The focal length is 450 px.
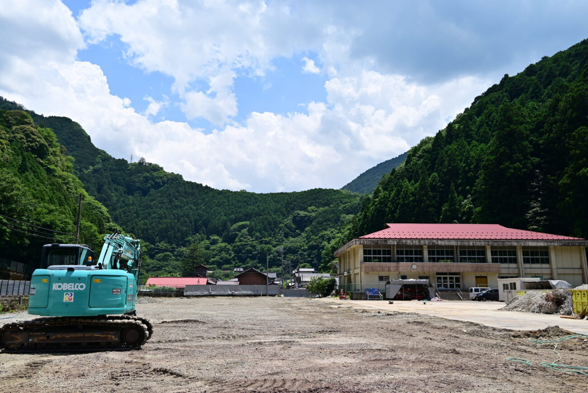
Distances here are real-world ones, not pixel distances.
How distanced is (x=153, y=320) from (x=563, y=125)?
2302 inches

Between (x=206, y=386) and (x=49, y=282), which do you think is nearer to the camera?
(x=206, y=386)

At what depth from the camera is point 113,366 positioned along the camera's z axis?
28.3ft

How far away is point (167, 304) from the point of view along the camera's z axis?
128ft

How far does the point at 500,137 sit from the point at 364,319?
52917mm

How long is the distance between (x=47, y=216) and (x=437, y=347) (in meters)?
60.8

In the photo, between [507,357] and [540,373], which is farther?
[507,357]

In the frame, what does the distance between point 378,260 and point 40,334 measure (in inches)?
1710

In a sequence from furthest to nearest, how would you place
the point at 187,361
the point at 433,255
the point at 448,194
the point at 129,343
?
the point at 448,194 > the point at 433,255 > the point at 129,343 > the point at 187,361

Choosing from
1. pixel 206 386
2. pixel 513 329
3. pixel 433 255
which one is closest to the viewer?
pixel 206 386

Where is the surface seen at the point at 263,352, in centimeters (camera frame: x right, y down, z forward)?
(-69, 354, 1032)

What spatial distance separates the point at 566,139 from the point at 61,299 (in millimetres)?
62017

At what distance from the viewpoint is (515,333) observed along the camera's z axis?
1341 centimetres

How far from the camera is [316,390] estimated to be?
21.5ft

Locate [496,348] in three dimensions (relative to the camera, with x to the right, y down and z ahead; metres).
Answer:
(4.89, 3.67, 10.95)

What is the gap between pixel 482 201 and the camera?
65.6m

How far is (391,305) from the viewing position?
3369 cm

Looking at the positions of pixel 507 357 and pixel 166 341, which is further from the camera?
pixel 166 341

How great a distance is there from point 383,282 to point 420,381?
43.1 metres

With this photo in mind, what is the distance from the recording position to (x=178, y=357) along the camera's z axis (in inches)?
379

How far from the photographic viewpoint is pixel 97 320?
1062 centimetres

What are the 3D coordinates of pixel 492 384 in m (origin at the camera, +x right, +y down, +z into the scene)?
(3.09, 2.92, 7.03)

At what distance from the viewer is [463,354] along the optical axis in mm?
9938
